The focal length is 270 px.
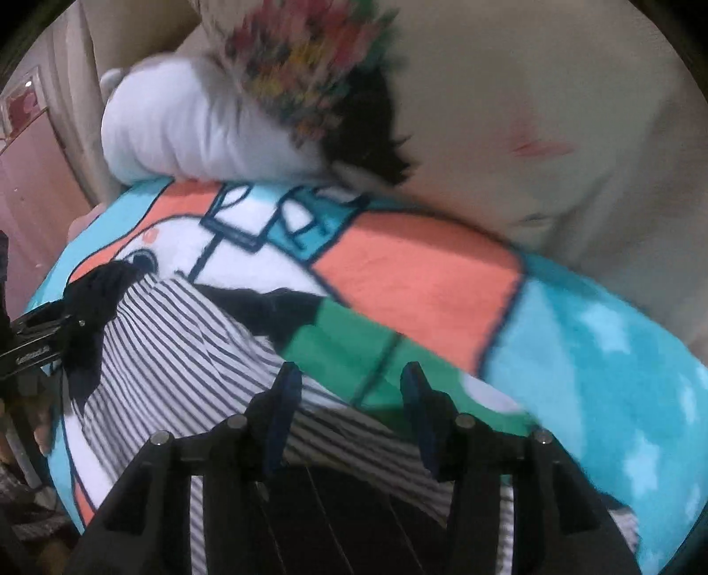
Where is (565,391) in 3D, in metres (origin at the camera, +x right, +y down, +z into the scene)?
(0.136, 0.060, 0.126)

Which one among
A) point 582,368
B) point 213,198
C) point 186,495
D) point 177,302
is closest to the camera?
point 186,495

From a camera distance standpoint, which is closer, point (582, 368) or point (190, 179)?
point (582, 368)

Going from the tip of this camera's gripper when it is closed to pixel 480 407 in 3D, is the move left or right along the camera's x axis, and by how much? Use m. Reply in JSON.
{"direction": "right", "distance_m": 0.068}

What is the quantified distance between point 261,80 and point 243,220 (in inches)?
5.13

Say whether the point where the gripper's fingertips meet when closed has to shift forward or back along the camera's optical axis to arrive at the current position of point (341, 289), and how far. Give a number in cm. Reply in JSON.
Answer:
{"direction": "forward", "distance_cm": 5.1}

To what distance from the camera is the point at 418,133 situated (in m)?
0.136

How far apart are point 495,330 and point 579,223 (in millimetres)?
115

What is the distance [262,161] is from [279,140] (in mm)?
43

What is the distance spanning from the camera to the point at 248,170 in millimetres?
250

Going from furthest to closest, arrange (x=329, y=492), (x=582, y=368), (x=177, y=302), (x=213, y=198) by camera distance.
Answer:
(x=213, y=198) > (x=177, y=302) > (x=582, y=368) > (x=329, y=492)

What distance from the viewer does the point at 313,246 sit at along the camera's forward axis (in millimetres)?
205

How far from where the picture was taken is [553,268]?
0.183 metres

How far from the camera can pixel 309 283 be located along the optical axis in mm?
185

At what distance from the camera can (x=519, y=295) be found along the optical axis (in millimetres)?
169

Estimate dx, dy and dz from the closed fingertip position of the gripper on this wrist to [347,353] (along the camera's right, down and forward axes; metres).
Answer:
(-0.004, -0.005, 0.019)

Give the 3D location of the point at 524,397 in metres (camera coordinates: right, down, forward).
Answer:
(0.102, 0.060, 0.129)

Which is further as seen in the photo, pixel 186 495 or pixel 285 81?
pixel 285 81

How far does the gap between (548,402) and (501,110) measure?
0.552 feet

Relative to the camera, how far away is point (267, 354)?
15.6 centimetres

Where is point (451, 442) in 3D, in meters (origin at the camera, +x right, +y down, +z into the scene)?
(0.028, 0.042, 0.066)

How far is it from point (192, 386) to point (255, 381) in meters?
0.044

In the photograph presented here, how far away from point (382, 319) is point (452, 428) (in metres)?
0.100

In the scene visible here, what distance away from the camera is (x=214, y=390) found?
0.466 ft

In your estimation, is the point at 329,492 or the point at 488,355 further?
the point at 488,355

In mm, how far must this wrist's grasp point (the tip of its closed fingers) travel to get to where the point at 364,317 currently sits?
38

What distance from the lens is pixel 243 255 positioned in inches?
8.09
